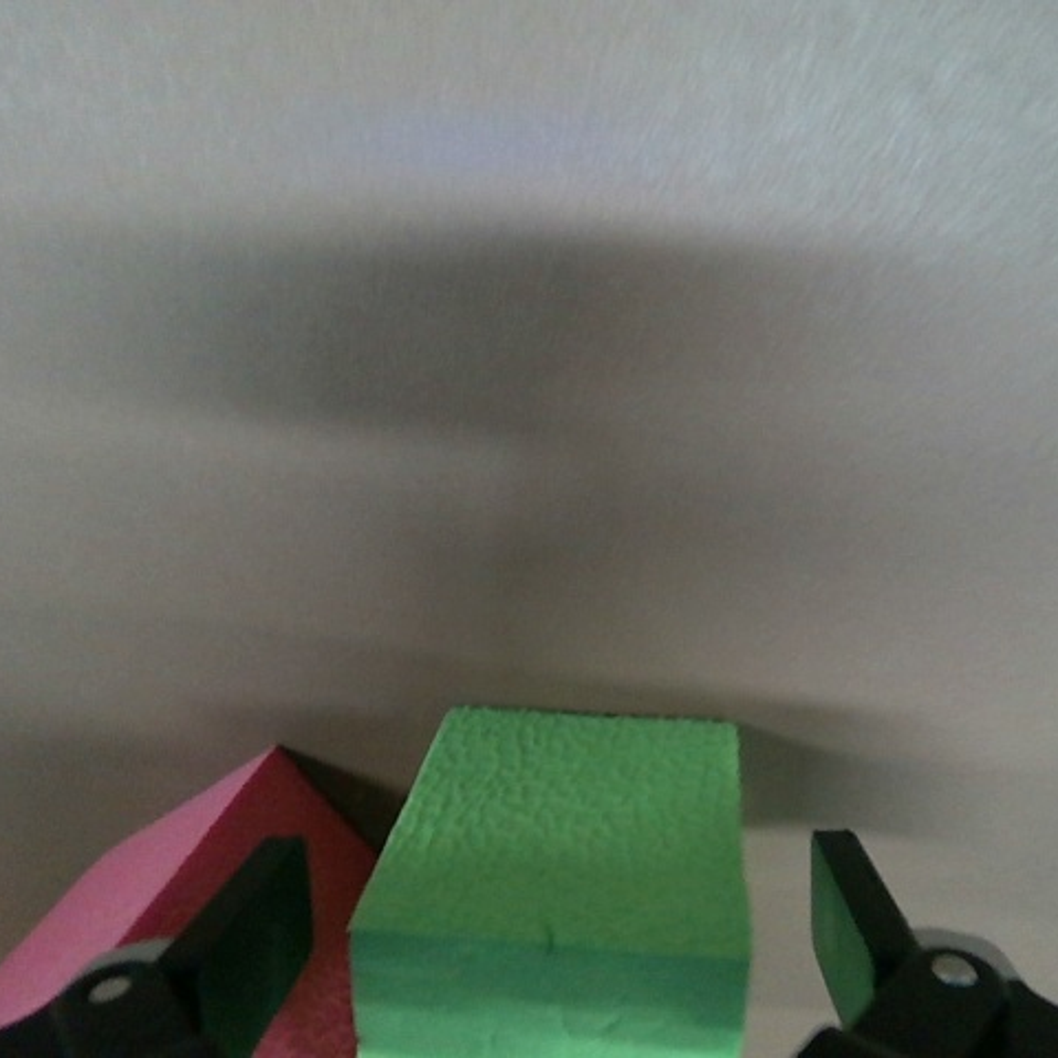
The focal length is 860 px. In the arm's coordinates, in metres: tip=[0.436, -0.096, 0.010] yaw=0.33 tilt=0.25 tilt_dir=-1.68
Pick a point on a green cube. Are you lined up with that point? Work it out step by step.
Green cube: pixel (560, 851)
Going straight down, the gripper lands at: (561, 842)
Error right in the image ~ 0.005 m
Error up in the image ~ 0.021 m
Image right, in the arm's axes = (cos(yaw), sin(yaw)) = (cos(0.33), sin(0.33)) = (0.946, 0.324)
Image up, in the arm's axes = (-sin(yaw), cos(yaw)) = (-0.324, 0.946)
Move = error right * image right + error up * image up = 0.005 * (0.946, 0.324) + 0.021 * (-0.324, 0.946) = (-0.002, 0.021) m
New position = tip + move = (0.436, -0.096) + (-0.002, 0.021) = (0.434, -0.075) m
Length of the move = sqrt((-0.002)**2 + 0.021**2) = 0.021 m
Lined up (within 0.02 m)? 0.021 >= 0.02, so no
